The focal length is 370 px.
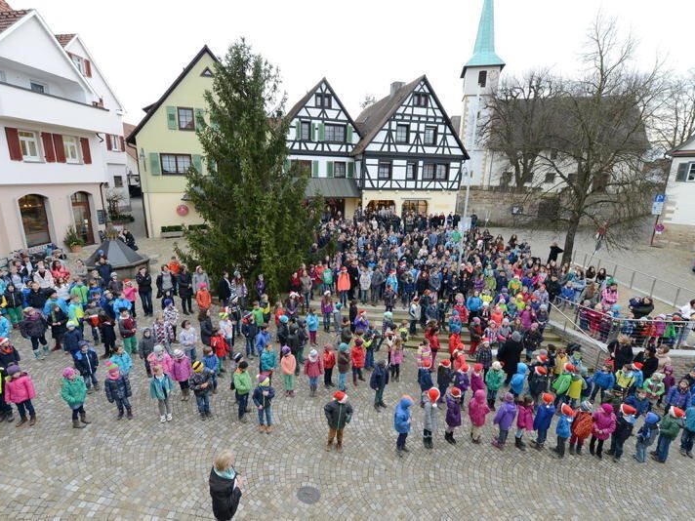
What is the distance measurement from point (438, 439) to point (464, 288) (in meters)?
6.91

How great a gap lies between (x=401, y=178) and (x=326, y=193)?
6238 mm

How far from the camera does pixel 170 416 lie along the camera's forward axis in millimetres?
7975

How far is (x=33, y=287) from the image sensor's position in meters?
10.6

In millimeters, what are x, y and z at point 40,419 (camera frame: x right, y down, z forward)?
(-6409, 3308, 7727)

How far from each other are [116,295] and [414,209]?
24.5 metres

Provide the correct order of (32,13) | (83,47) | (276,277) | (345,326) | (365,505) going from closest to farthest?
(365,505), (345,326), (276,277), (32,13), (83,47)

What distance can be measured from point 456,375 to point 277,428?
4.27m

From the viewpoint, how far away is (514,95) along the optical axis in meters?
39.3

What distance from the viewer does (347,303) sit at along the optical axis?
14.9m

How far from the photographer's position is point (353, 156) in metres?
30.5

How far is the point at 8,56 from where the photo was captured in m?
17.1

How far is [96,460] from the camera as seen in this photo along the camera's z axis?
6724mm

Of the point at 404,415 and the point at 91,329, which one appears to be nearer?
the point at 404,415

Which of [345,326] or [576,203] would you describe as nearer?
[345,326]

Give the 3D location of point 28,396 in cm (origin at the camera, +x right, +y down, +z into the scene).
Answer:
(-627, 267, 728)

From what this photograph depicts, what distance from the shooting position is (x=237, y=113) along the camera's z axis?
12.2m

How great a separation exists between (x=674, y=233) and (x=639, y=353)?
82.1ft

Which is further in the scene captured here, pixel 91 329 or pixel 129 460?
pixel 91 329

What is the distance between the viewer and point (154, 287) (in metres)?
16.5

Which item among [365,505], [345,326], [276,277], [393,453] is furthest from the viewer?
[276,277]

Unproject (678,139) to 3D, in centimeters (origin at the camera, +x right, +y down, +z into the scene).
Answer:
(3505, -1287, 3995)

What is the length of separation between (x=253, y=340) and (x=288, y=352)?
250cm
